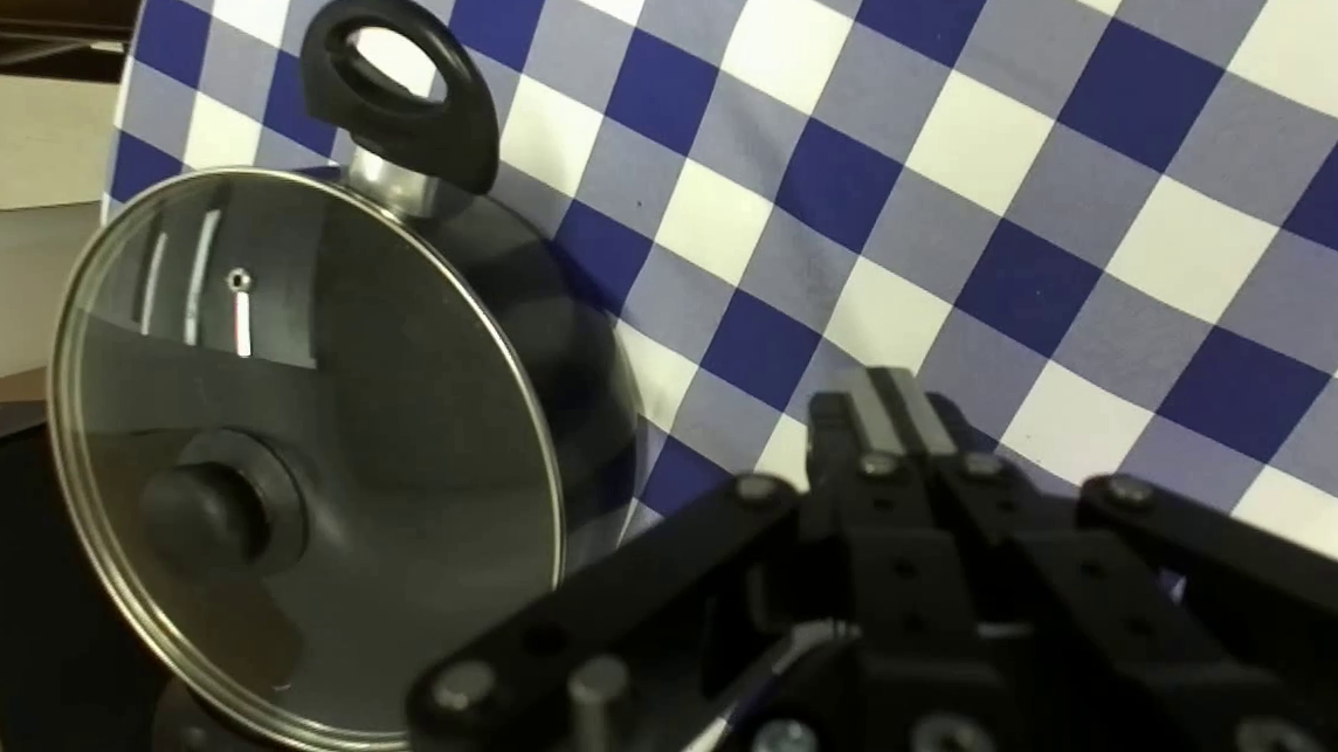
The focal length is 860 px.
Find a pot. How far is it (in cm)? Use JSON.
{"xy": [344, 416], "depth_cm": 33.3}
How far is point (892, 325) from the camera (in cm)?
37.2
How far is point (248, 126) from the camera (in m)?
0.47
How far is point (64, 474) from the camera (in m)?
0.39
